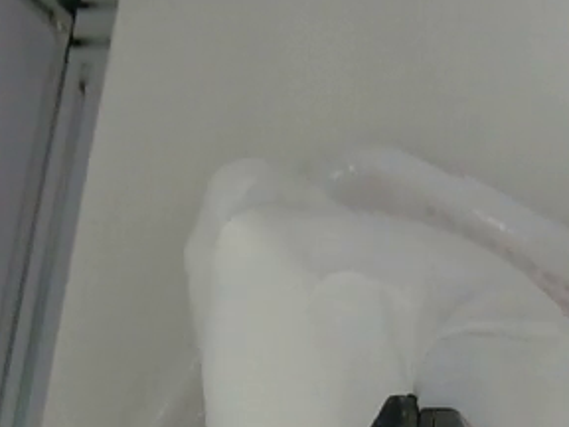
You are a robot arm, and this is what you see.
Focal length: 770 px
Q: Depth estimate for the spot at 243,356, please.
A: 20.3 centimeters
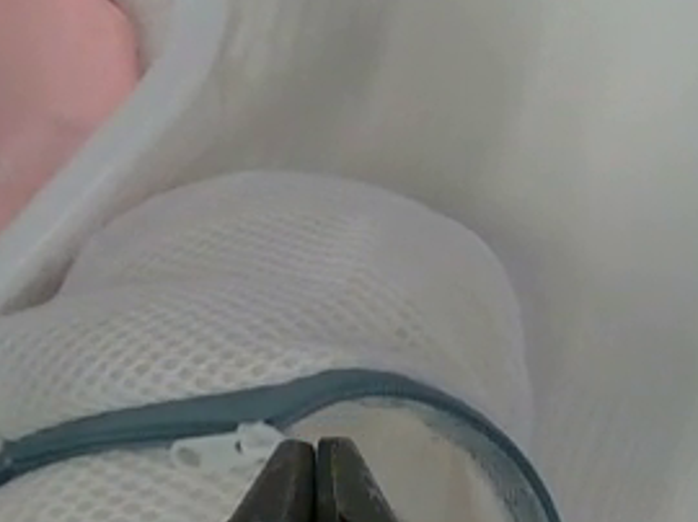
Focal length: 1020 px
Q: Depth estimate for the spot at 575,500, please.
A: 30.4 centimeters
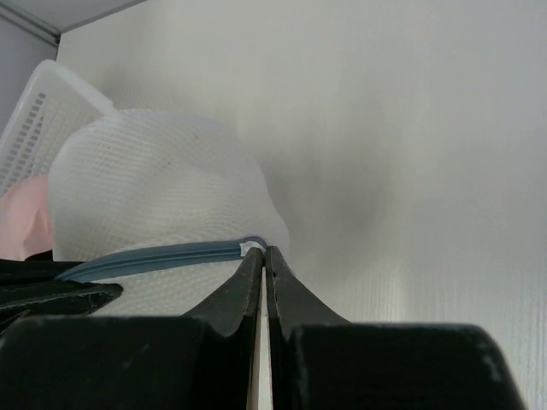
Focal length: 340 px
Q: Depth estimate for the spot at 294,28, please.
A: 38.2 centimeters
